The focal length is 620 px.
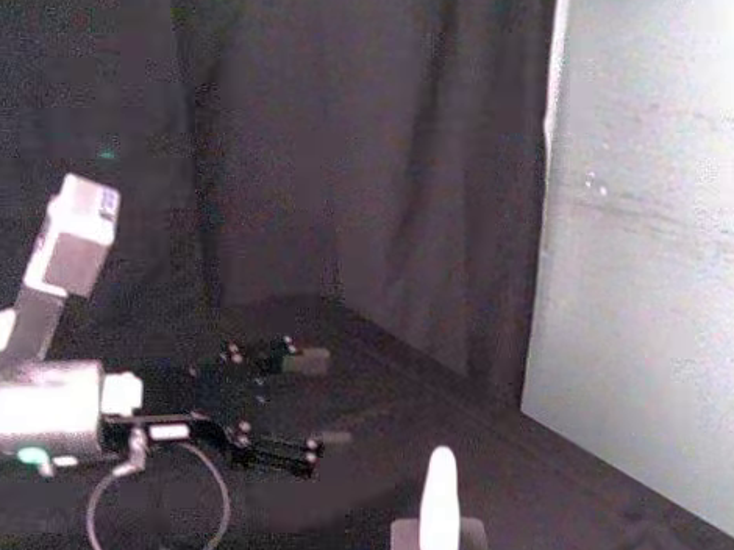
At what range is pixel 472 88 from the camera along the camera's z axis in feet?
2.840

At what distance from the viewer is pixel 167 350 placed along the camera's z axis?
0.748m

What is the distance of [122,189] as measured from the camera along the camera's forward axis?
76.8 centimetres

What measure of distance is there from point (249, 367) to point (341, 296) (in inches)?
20.67

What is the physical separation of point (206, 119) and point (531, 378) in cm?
63.5

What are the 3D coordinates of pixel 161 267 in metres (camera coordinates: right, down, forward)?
(-0.268, -0.008, 0.818)

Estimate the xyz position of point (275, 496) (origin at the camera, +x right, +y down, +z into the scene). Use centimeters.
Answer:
(-7.3, 17.8, 48.9)

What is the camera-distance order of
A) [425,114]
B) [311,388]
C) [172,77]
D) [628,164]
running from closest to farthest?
[311,388], [172,77], [628,164], [425,114]

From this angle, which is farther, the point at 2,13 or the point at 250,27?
the point at 250,27

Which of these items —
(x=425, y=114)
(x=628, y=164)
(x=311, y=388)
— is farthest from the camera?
(x=425, y=114)

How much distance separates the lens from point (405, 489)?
49.6cm

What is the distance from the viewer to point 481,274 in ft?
3.118

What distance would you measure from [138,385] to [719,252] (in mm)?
663

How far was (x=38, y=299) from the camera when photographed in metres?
0.305

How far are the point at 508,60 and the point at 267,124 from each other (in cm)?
34.0

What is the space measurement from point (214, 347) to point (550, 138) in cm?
55.4

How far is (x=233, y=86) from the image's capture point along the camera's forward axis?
78.7 cm

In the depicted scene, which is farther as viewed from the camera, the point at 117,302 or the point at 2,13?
the point at 117,302

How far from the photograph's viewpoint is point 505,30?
84.2cm

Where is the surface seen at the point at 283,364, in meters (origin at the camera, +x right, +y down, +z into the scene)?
(-0.060, 0.065, 0.447)

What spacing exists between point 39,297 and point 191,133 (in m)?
0.518

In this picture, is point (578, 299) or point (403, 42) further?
point (578, 299)

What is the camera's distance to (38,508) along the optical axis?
0.471 metres
